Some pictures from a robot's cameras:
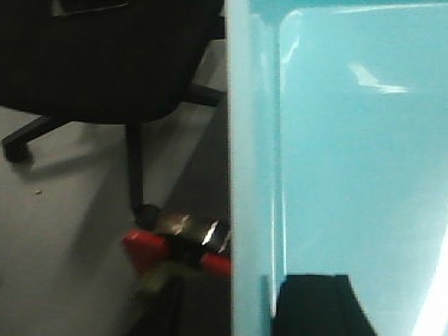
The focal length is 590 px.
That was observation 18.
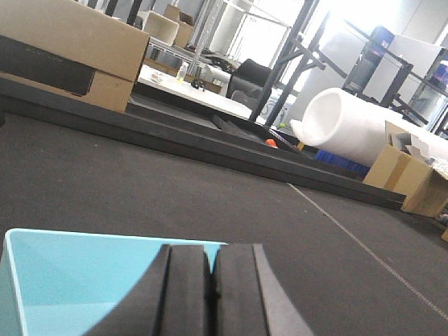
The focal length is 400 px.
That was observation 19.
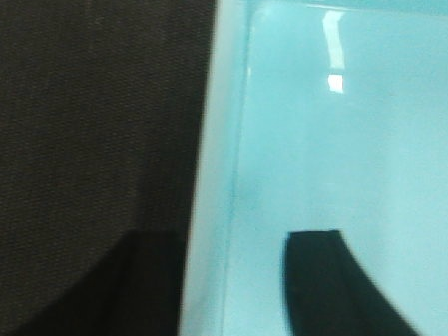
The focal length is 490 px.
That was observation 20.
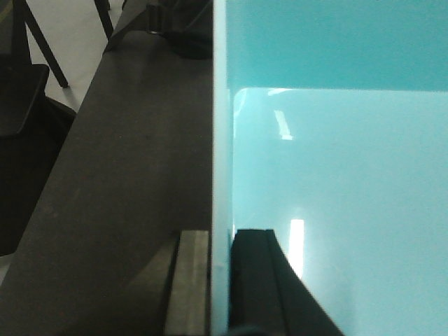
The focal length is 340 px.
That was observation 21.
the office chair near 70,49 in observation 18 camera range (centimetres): 108.5
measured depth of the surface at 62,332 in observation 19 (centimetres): 43.4
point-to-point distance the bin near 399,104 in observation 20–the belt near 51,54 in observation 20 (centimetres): 14.1
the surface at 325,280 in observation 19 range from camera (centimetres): 87.3
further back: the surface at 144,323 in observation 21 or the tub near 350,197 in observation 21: tub near 350,197 in observation 21
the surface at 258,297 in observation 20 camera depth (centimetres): 18.8
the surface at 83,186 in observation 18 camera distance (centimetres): 153.4
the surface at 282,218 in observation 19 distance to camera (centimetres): 109.6
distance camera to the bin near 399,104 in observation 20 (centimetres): 19.3
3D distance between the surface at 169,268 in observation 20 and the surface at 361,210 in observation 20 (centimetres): 11.9
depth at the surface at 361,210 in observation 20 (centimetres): 19.0
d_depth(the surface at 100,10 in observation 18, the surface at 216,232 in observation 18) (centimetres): 64.6
